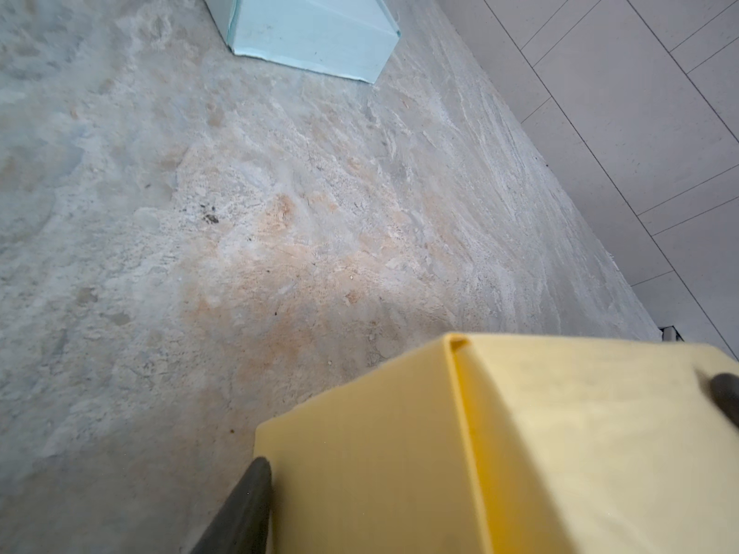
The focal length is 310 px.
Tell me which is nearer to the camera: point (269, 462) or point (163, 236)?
point (269, 462)

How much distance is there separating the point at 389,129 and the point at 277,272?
0.644 ft

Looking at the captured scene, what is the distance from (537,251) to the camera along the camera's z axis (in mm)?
387

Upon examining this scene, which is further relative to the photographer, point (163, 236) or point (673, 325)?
point (673, 325)

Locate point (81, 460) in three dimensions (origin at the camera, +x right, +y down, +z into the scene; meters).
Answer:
(-0.089, 0.053, 0.081)

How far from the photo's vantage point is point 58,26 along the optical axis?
13.7 cm

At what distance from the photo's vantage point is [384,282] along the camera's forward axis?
0.666 feet

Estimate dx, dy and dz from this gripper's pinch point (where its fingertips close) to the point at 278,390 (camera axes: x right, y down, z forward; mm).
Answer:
(-27, -9, 40)

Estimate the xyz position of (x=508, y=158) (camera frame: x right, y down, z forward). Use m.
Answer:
(0.188, -0.152, 0.470)

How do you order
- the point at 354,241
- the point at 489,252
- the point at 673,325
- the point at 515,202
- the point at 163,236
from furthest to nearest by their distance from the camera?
the point at 673,325, the point at 515,202, the point at 489,252, the point at 354,241, the point at 163,236

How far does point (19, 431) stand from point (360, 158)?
9.18 inches

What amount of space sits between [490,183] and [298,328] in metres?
0.320

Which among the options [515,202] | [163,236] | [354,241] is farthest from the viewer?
[515,202]

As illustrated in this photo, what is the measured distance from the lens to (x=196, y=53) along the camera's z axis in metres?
0.186

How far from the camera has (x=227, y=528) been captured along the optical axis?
59 mm

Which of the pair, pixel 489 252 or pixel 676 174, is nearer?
pixel 489 252

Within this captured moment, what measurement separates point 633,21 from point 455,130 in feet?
1.228

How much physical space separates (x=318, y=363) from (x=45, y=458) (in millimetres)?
101

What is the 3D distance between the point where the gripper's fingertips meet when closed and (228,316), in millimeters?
74

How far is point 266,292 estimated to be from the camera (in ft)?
0.481

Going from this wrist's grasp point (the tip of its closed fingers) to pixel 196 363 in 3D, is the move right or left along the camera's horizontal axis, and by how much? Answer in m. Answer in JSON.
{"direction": "left", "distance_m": 0.055}

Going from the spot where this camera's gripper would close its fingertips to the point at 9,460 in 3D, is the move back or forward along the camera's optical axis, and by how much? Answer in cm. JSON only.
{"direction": "back", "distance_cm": 1.8}

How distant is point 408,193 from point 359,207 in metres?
0.066

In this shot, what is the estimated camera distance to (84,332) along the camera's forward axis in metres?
0.095

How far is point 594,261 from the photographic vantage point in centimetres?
50.3

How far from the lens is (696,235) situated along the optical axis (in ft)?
1.832

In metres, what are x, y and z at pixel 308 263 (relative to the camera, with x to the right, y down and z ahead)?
(-0.035, -0.007, 0.171)
